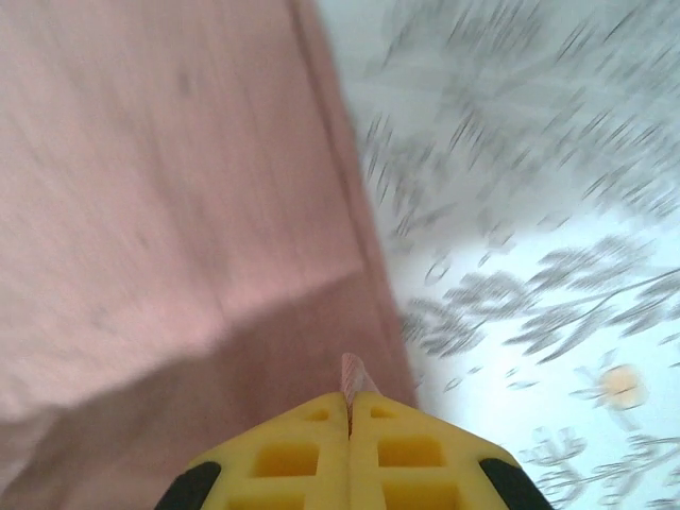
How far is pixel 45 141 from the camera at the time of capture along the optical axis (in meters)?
0.126

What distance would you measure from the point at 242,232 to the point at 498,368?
0.096 m

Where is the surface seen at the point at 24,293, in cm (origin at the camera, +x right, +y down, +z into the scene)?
(-10.5, 1.3, 13.6)

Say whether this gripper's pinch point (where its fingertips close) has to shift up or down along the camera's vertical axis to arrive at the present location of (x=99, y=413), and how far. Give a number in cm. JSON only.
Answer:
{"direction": "down", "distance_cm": 2.0}

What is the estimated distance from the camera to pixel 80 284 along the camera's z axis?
135 mm

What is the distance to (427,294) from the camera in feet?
0.443

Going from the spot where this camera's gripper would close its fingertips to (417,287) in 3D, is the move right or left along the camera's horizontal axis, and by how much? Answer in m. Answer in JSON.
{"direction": "right", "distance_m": 0.023}

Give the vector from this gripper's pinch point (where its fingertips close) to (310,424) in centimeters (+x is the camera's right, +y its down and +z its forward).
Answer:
(-0.7, -0.5, -1.8)

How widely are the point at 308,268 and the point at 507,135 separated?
74 mm

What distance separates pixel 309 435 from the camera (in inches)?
2.81

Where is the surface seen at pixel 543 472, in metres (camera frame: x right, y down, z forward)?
(0.072, 0.078, 0.148)

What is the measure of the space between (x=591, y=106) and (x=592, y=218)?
0.111ft

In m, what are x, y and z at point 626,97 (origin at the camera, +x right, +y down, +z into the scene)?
(0.085, -0.047, 0.123)

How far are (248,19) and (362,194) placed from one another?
0.061 meters

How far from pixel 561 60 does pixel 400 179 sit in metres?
0.058

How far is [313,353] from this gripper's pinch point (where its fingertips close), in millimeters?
47

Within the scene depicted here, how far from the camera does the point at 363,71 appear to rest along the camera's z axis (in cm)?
12.2

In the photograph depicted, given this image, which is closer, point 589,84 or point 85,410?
point 589,84

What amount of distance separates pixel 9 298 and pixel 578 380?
194 millimetres

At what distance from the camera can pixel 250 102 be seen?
0.405ft

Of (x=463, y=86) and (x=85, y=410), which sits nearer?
(x=463, y=86)

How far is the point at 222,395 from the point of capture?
0.465 feet

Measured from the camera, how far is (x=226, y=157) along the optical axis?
12.7 centimetres

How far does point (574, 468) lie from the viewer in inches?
5.80
